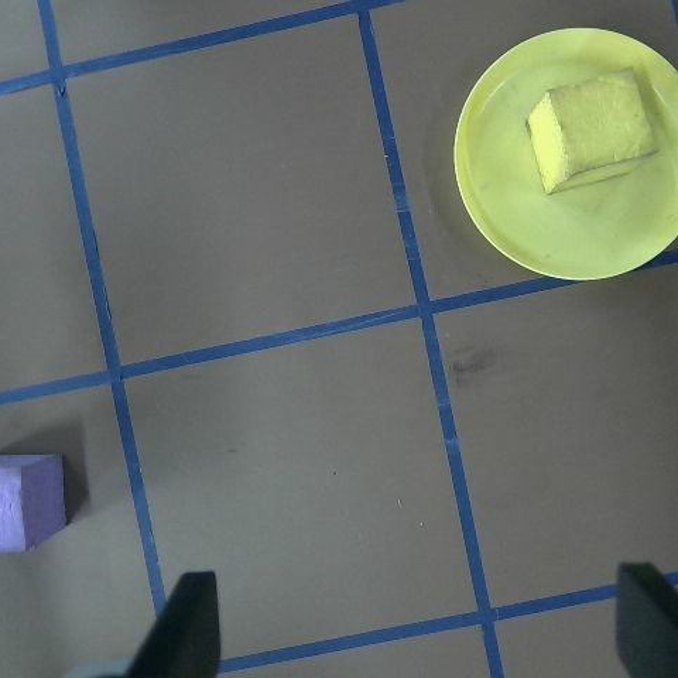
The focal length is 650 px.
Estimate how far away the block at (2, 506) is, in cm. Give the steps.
Physical size ≈ 6.7 cm
Endpoints: (1, 457), (4, 551)
Size in the image = sqrt((4 - 1)^2 + (551 - 457)^2) = 94 px
Depth = focal length * physical size / size in the image = 650 * 6.7 / 94 = 46.3 cm
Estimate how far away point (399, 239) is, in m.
0.50
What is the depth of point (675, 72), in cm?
48.0
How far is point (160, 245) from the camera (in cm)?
50.5
